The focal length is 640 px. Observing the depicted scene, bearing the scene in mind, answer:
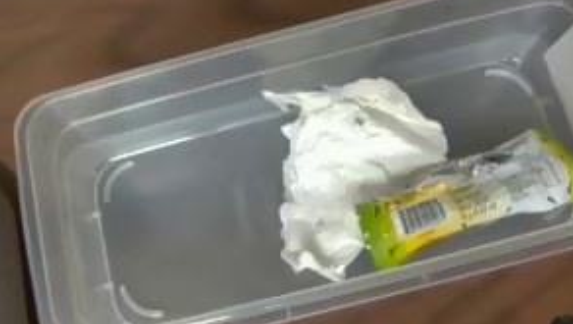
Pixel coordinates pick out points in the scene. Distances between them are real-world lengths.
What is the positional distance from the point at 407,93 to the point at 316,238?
11.4 cm

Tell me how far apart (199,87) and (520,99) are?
8.14 inches

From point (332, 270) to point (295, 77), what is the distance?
11.5 cm

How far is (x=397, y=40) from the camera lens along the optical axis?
0.38 m

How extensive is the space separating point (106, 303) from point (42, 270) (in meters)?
0.10

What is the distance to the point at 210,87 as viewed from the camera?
35.9 centimetres

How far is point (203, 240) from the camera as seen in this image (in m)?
0.40

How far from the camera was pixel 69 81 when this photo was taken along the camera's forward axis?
1.415 feet

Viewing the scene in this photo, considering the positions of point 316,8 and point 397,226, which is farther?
point 316,8

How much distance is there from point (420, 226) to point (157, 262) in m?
0.16

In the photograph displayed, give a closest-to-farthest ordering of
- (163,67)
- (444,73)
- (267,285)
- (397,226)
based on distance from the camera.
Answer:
(163,67)
(397,226)
(267,285)
(444,73)

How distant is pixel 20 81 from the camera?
16.98 inches

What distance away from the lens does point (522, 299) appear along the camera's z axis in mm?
394

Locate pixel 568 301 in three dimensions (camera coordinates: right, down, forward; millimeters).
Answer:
(162, 81, 394)

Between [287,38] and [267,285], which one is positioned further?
[267,285]

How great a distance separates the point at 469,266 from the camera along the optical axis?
0.40m

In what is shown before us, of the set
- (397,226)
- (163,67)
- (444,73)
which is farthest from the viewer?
(444,73)

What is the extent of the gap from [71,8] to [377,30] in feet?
0.74

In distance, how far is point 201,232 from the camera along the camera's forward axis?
399 millimetres

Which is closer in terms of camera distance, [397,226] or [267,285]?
[397,226]

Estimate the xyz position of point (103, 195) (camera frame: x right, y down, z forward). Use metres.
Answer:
(-0.120, 0.022, 0.404)

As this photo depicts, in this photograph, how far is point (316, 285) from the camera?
39.3cm

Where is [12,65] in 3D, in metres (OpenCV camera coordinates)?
(-0.196, -0.069, 0.435)
